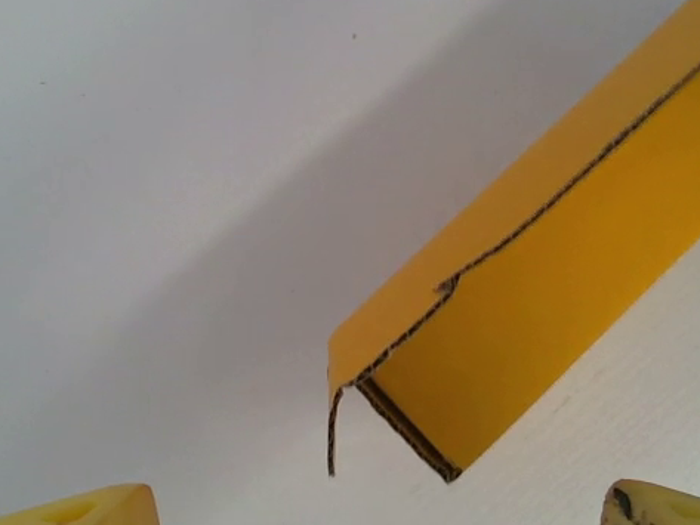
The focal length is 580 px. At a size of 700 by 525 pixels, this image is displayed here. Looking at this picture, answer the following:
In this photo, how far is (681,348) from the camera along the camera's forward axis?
0.751 ft

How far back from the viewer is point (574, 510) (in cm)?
22.3

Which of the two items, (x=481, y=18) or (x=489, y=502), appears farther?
(x=481, y=18)

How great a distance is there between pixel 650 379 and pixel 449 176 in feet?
0.394

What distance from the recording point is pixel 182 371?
0.858 ft

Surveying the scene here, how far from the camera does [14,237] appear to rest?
0.289m

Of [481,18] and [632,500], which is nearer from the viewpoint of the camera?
[632,500]

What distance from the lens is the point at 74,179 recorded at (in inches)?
11.42

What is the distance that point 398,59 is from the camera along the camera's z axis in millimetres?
275

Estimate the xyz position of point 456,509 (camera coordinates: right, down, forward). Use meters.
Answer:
(0.044, 0.101, 0.231)

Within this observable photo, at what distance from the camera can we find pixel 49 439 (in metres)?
0.265

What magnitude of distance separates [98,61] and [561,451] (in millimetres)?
287

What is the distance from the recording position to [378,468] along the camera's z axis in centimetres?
23.9

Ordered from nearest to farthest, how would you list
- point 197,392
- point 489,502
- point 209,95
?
point 489,502, point 197,392, point 209,95

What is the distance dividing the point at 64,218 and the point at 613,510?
0.275 metres

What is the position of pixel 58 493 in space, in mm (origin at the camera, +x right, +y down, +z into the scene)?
(-132, 104, 259)

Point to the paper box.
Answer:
(569, 283)
